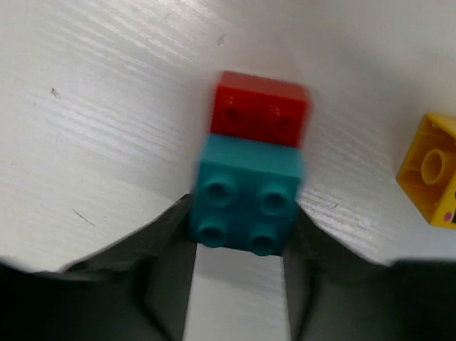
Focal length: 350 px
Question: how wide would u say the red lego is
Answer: about 3.1 cm

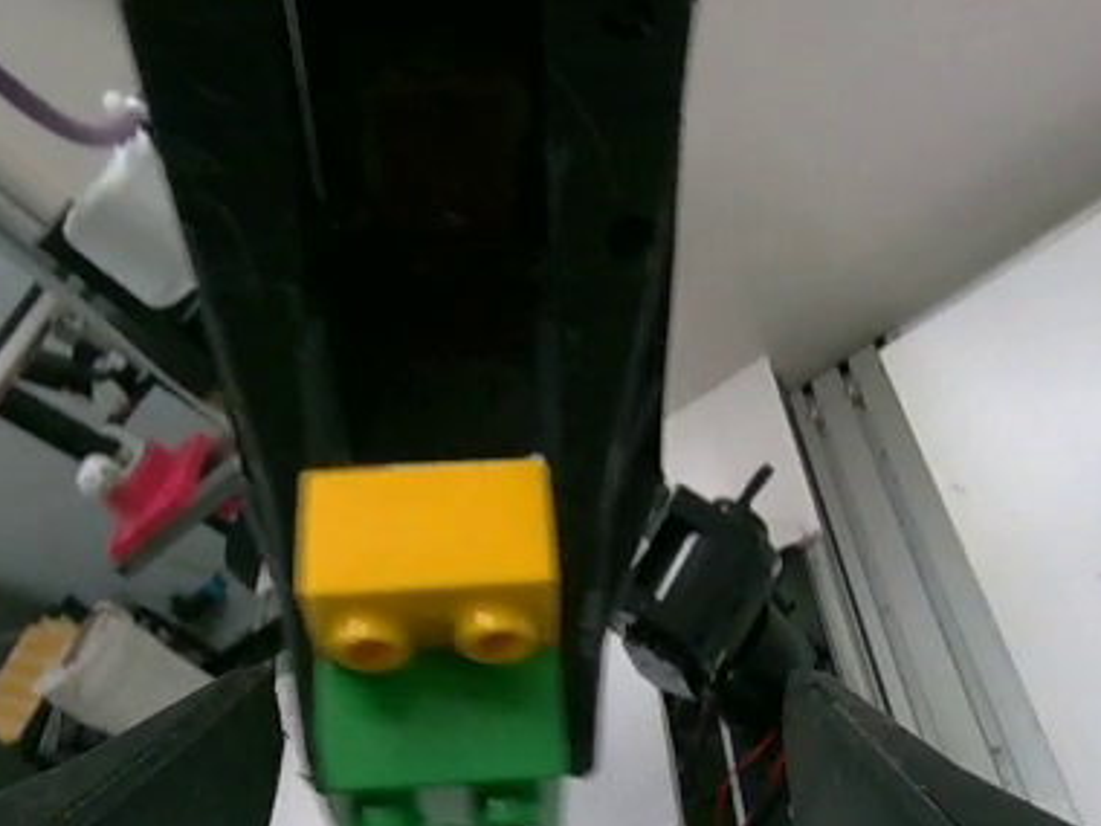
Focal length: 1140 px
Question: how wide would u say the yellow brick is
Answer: about 3.3 cm

